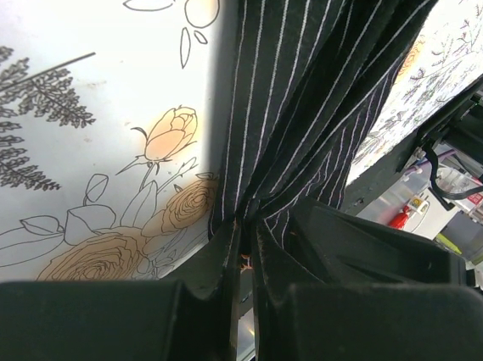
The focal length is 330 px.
Prompt: Seen through the front of a slide of this image, which side holds the fabric at (325, 41), left or right?
Response: right

Prompt: Sorting detections by x descending, would the fern-print table cover at (103, 114) come before or after an object sitting exactly at the image centre?
Response: after

